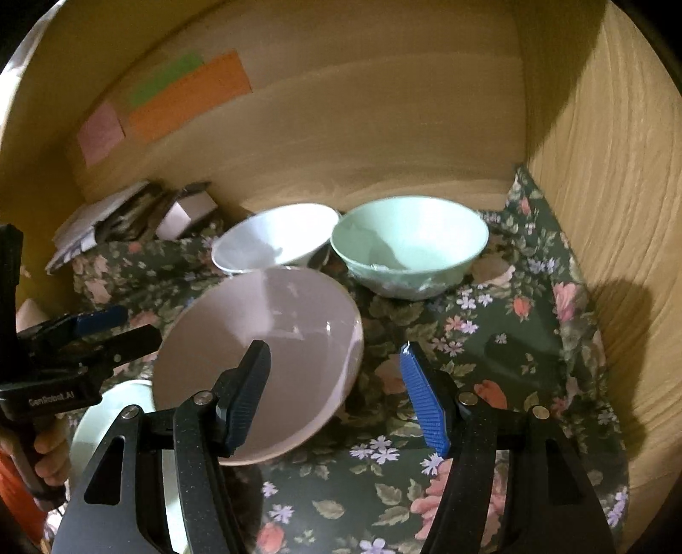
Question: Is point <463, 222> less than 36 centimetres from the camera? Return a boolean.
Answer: True

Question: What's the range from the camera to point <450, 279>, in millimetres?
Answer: 188 millimetres.

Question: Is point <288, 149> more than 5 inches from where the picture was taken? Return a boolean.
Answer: True

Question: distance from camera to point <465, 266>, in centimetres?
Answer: 18.0 centimetres.

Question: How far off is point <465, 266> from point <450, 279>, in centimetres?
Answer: 1.5 centimetres.

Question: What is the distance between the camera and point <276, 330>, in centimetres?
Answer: 21.7 centimetres.

